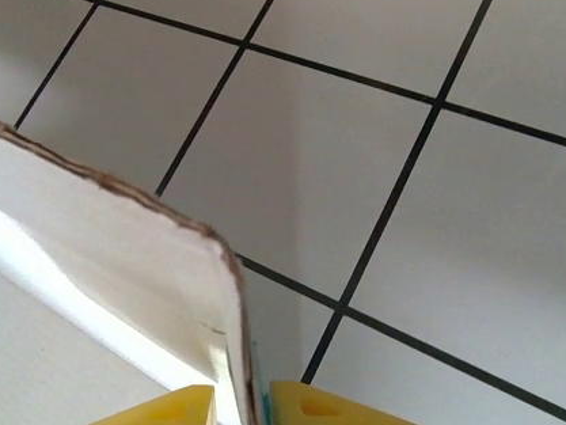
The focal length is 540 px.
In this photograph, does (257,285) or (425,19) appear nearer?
(257,285)

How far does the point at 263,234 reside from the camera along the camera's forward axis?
0.772 feet

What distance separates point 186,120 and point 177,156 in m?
0.020

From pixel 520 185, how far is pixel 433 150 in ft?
0.120

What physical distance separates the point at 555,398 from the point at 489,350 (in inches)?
1.00

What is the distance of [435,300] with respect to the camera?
8.43 inches

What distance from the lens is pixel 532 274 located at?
0.212 m

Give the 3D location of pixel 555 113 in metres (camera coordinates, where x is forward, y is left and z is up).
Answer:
(0.232, -0.112, 0.041)

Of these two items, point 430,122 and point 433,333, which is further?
point 430,122

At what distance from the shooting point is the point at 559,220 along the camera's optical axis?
0.712 ft

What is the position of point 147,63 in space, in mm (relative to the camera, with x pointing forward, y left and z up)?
(279, 72, 79)

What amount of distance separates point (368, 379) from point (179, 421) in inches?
5.76

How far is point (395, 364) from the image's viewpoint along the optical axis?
20.8cm

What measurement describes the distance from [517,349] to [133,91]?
0.211 metres

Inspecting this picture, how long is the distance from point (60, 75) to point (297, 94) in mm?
136

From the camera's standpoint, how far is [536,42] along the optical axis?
244mm

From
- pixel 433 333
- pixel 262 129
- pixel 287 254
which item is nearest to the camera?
pixel 433 333

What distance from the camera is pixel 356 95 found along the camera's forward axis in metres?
0.251

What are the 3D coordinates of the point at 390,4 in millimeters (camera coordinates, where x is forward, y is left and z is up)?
(265, -51, 100)

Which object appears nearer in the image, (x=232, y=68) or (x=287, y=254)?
(x=287, y=254)

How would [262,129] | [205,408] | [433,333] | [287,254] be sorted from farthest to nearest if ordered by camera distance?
[262,129] > [287,254] > [433,333] > [205,408]

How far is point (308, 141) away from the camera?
0.247 metres

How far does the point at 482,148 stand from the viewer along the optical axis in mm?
232
